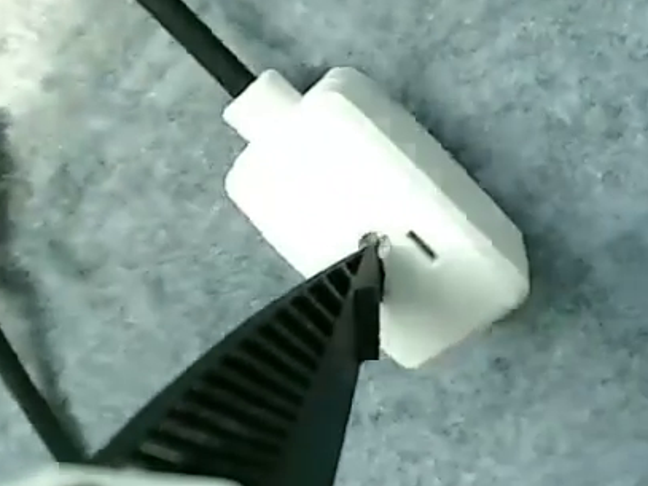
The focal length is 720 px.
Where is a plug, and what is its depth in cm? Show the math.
Location: (336, 169)
Endpoints: (248, 87), (487, 326)
Apparent span = sqrt((487 - 248)^2 + (326 - 87)^2) = 338 px
Real span: about 5.7 cm
Depth = focal length * real span / apparent span = 720 * 5.7 / 338 = 12.1 cm
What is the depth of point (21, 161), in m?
0.128
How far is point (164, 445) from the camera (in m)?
0.083
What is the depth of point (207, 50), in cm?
11.4
